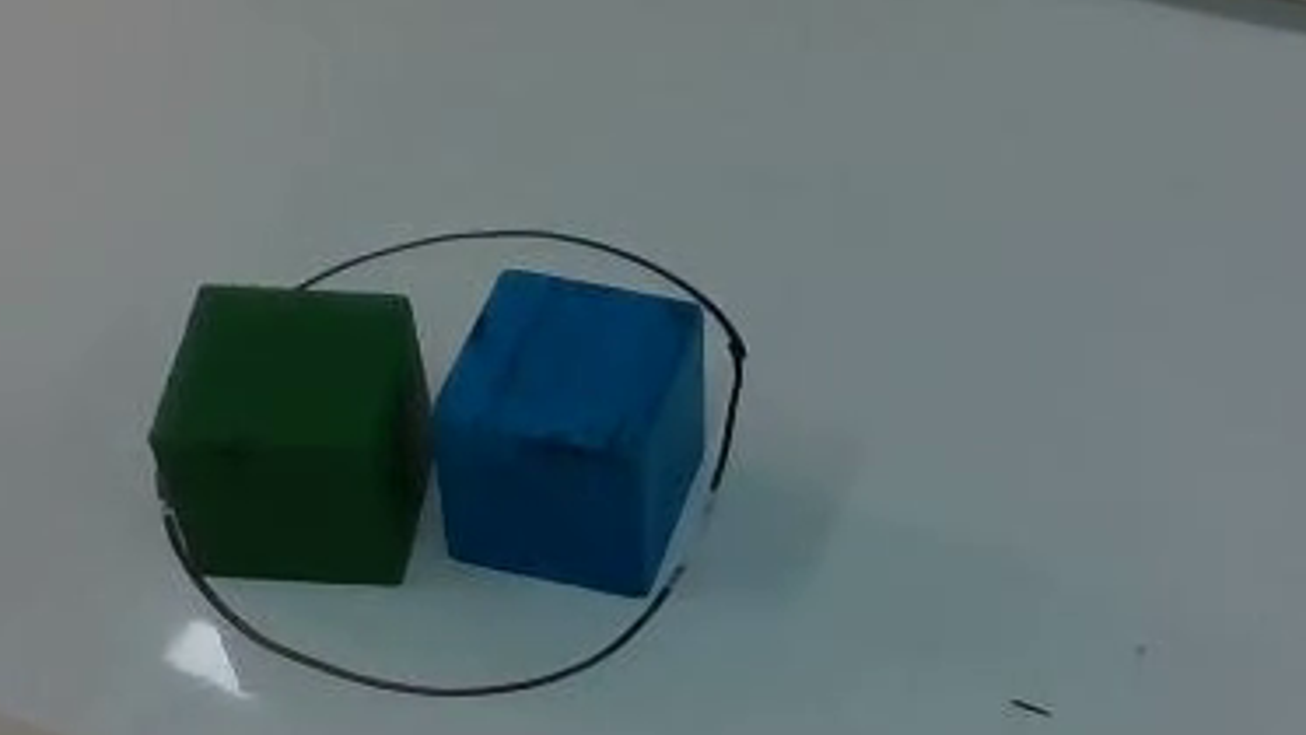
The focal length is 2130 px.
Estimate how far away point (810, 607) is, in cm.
49.5
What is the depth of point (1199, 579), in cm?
49.6
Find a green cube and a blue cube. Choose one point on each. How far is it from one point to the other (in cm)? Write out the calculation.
Green cube: at (295, 407), depth ≈ 47.2 cm
Blue cube: at (568, 418), depth ≈ 46.3 cm
Offset across the image ≈ 6.1 cm
Depth offset = 47.2 - 46.3 = 0.9 cm
Total distance = √(offset across the image² + depth offset²) = √(6.1² + 0.9²) = 6.2 cm
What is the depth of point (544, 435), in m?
0.460
